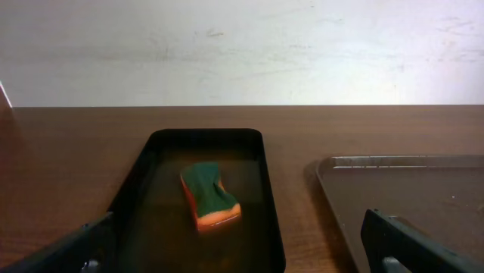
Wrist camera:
The sponge is approximately 4.9cm in width.
Straight-line distance, the sponge @ (214, 205) to the black tray @ (163, 246): 7.2cm.
Seen from the camera, the black tray @ (163, 246) lies at a depth of 27.6cm.
By my estimate, the sponge is 29.7cm from the camera.
